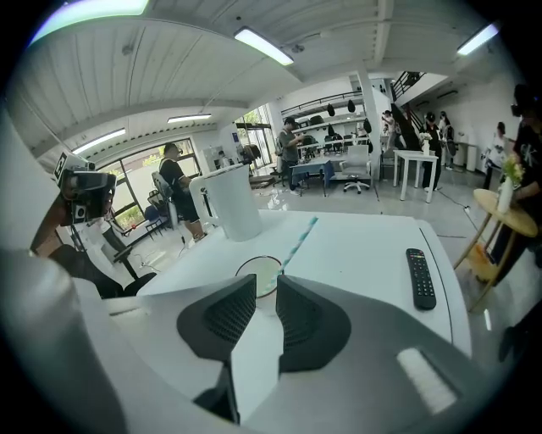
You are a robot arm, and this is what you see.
Q: Can you see a white kettle? True or false?
A: True.
